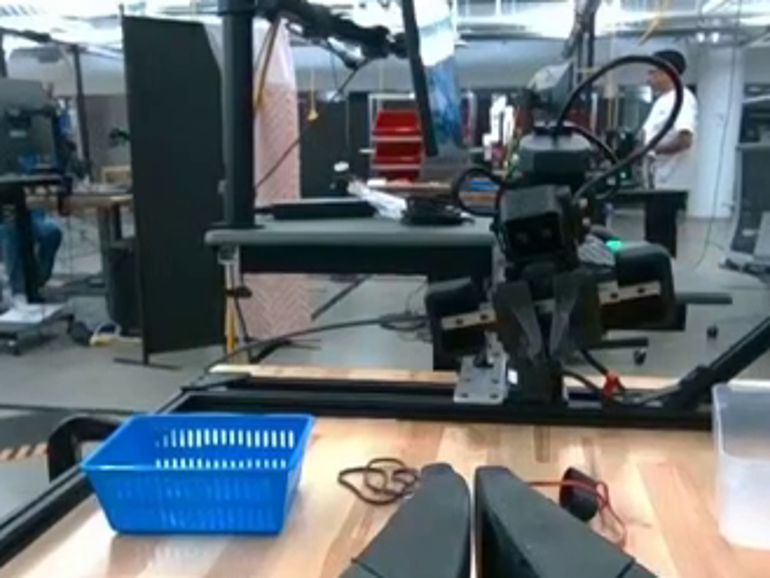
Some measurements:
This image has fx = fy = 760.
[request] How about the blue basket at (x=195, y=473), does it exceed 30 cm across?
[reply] no
